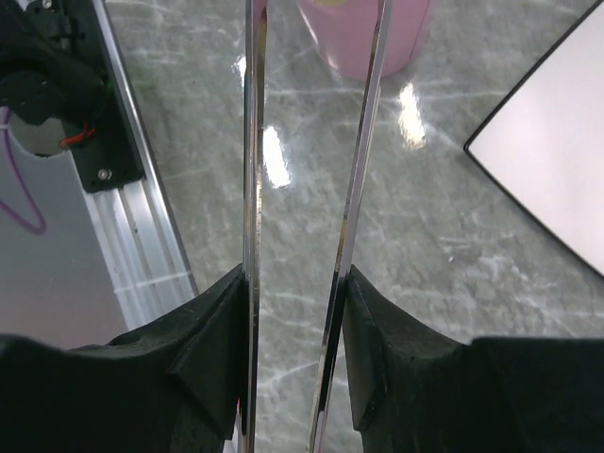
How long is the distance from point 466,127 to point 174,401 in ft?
1.08

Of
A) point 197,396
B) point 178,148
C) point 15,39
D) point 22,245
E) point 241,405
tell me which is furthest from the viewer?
point 22,245

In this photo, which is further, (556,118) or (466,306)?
(466,306)

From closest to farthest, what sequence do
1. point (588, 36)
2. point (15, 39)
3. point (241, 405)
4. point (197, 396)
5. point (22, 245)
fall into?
point (197, 396)
point (241, 405)
point (15, 39)
point (588, 36)
point (22, 245)

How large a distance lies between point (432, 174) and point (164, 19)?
0.30m

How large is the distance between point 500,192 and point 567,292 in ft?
0.36

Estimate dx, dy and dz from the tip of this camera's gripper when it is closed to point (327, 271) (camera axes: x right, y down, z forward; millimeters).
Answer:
(24, 27, 216)

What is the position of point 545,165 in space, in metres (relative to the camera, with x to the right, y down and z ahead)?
(0.196, -0.049, 0.306)

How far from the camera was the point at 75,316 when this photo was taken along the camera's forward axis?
0.42 metres

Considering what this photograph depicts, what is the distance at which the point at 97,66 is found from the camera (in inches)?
14.33

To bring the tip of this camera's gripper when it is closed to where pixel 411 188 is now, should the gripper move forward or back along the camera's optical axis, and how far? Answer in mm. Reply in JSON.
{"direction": "forward", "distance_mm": 192}

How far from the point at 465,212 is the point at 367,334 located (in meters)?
0.29

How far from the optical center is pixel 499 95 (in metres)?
0.32

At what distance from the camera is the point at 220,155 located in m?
0.37

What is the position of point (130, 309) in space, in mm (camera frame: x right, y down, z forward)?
(-198, 94, 409)

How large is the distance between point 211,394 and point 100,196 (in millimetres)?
380

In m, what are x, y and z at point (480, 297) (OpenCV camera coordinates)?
(0.159, 0.068, 0.343)

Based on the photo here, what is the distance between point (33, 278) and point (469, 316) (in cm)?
47.9

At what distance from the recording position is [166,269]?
395 millimetres

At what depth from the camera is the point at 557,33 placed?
0.30 meters

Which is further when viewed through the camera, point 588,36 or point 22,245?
point 22,245

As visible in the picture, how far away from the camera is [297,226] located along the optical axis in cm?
36.5

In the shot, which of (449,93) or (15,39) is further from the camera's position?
(449,93)

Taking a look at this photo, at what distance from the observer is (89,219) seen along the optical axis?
1.324 feet

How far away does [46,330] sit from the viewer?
434 mm

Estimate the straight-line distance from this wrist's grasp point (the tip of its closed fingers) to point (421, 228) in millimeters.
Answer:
224

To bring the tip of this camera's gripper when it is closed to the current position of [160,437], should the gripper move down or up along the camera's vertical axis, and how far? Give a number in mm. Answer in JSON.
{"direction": "down", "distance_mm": 18}
